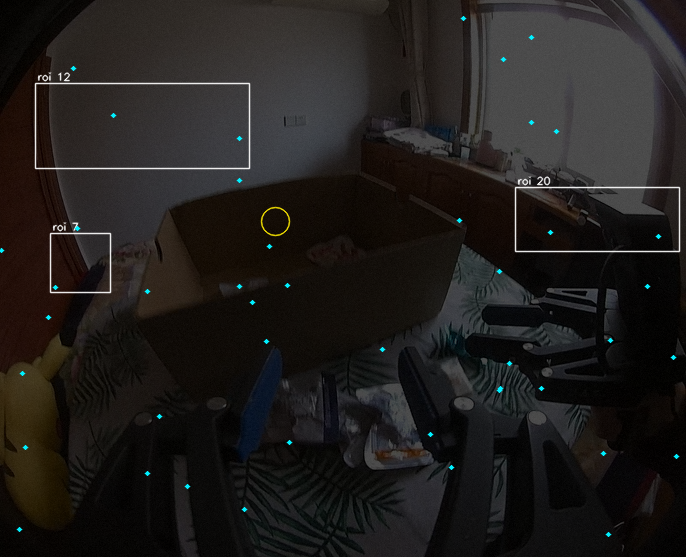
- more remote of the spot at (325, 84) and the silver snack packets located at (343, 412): the spot at (325, 84)
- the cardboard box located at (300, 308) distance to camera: 8 in
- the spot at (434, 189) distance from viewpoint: 60 in
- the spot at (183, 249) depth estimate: 13 in
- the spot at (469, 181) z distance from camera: 50 in
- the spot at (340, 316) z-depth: 9 in
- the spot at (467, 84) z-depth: 51 in
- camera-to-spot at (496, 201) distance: 45 in
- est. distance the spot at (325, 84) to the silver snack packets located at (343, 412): 86 in
